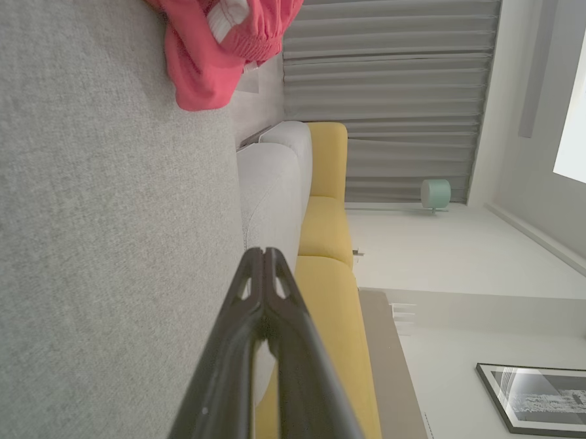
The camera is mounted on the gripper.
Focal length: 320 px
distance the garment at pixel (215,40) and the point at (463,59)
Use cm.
~392 cm
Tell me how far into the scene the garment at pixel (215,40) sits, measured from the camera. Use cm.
~19 cm
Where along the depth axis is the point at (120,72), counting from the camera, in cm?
~16 cm
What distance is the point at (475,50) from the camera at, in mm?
~3332 mm
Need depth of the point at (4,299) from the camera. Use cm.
~10 cm
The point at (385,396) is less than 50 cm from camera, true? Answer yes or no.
No
